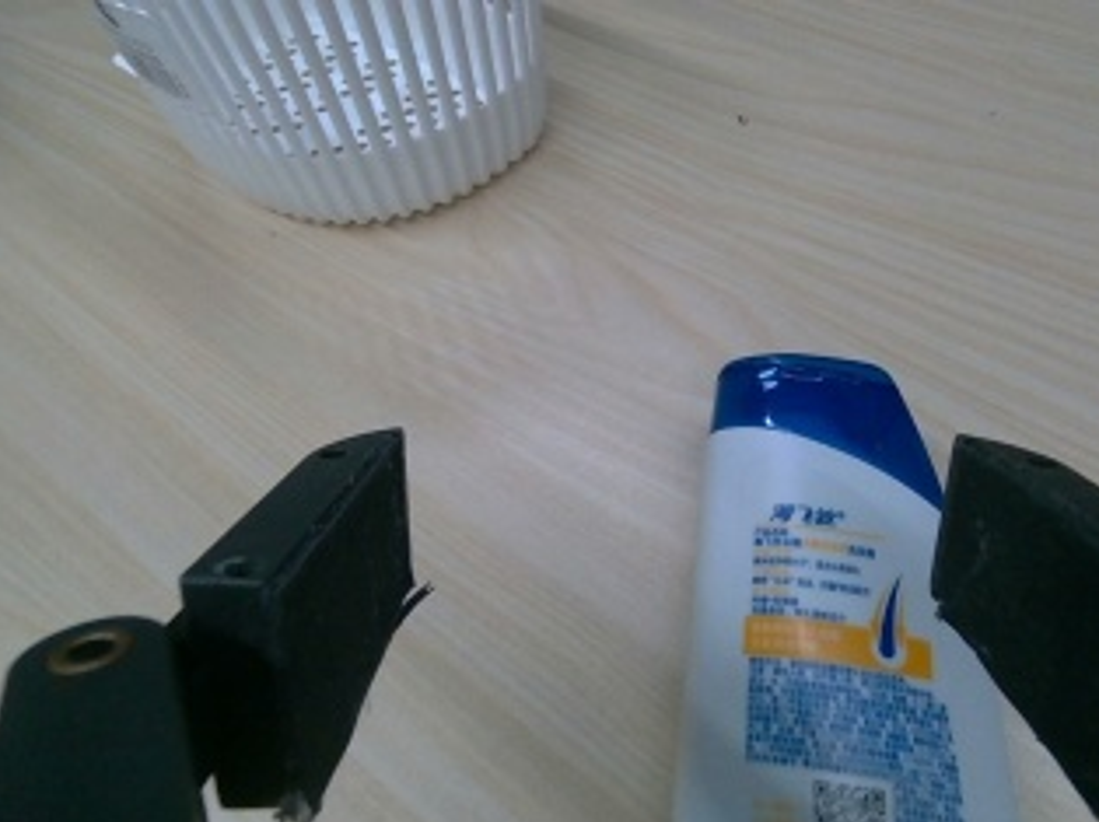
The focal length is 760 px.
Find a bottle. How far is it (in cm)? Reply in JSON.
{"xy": [841, 729], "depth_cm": 13.1}
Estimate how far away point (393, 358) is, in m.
0.226
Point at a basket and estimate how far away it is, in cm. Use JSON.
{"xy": [355, 106], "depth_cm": 21.5}
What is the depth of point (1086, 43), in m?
0.285
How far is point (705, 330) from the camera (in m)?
0.224
